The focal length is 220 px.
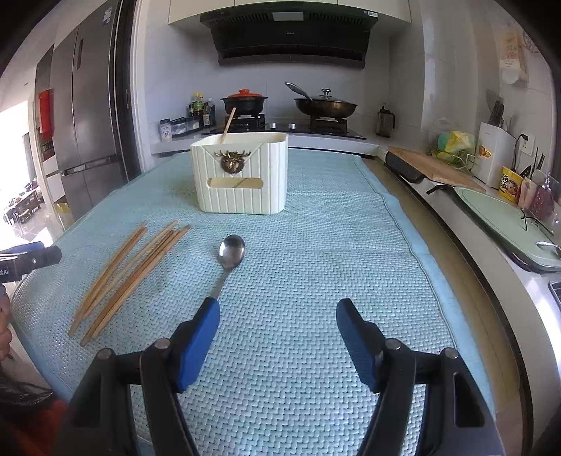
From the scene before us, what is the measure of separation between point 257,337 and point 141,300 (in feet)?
0.472

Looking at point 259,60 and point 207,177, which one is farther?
point 259,60

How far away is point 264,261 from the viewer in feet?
0.904

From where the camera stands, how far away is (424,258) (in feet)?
0.899

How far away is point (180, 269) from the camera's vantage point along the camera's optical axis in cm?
25.4

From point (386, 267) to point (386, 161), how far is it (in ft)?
1.765

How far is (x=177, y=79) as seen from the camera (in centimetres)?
88.1

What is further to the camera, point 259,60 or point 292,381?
point 259,60

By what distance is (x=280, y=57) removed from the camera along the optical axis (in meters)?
0.915

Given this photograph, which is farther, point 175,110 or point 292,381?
point 175,110

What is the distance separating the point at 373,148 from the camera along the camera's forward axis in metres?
0.738

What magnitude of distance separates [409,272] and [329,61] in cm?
128.6

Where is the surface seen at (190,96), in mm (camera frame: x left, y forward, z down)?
(555, 1066, -939)

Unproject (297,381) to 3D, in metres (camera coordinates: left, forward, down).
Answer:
(-0.017, 0.151, 0.114)

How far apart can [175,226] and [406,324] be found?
371 millimetres

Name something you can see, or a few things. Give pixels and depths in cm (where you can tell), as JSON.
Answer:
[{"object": "red lid", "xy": [245, 94], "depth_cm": 90.8}, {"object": "wooden cutting board", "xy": [438, 170], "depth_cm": 41.9}, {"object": "long counter", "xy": [488, 266]}, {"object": "big grey fridge", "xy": [84, 116]}, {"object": "metal spoon", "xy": [230, 258], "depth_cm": 26.1}]

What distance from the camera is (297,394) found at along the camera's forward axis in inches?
5.54

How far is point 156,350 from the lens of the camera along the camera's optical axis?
65 mm
